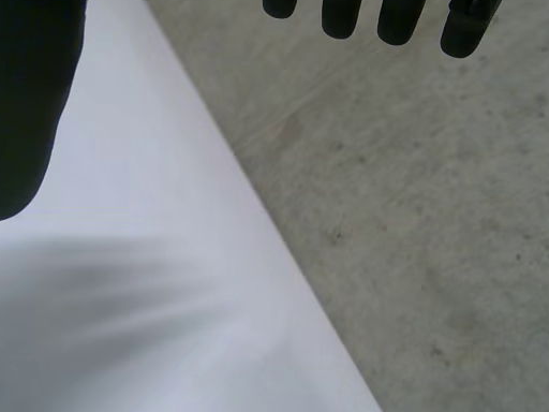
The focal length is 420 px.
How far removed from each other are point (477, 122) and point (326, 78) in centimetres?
22.9

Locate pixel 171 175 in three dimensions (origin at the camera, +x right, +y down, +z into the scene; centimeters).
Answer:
(-10.8, -3.2, 44.0)

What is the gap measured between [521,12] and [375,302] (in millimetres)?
446

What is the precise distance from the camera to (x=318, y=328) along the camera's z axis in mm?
565

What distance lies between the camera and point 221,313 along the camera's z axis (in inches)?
14.51

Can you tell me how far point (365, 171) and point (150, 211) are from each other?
1.190 ft

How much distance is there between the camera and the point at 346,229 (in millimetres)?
632

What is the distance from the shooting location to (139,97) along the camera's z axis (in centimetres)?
49.1

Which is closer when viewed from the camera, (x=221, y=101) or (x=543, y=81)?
(x=543, y=81)

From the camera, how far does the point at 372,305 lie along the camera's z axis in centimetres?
61.2

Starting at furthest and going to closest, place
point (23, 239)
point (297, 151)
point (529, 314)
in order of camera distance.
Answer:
point (297, 151)
point (529, 314)
point (23, 239)

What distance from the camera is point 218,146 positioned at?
2.143 ft

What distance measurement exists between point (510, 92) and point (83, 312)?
1.897ft

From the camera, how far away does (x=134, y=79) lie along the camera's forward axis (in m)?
0.507

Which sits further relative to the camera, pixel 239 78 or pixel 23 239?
pixel 239 78

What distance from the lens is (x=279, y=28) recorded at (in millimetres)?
691

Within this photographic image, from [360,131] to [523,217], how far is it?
245 millimetres

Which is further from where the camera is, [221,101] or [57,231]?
[221,101]

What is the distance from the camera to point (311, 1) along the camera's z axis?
0.674 meters

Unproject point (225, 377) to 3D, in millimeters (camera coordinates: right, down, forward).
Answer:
(-37, 128, 320)

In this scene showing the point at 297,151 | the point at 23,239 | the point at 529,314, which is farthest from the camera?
the point at 297,151

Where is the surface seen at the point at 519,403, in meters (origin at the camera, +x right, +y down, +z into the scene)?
(0.305, 0.246, 0.542)

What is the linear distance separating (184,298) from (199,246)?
0.080 meters
